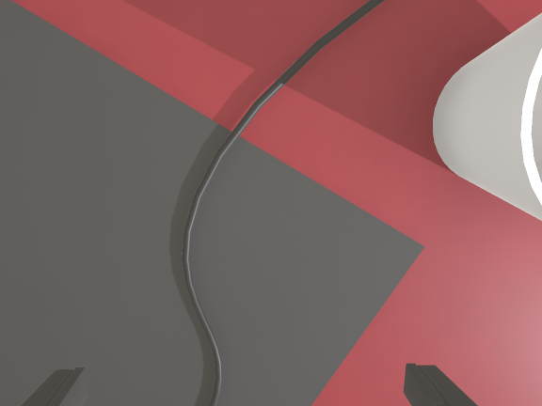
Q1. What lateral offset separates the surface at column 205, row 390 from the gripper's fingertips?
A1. 2.1 cm to the left

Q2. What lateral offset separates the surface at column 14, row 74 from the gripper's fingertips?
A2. 10.9 cm to the left

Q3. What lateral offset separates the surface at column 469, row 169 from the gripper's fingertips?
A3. 9.4 cm to the right

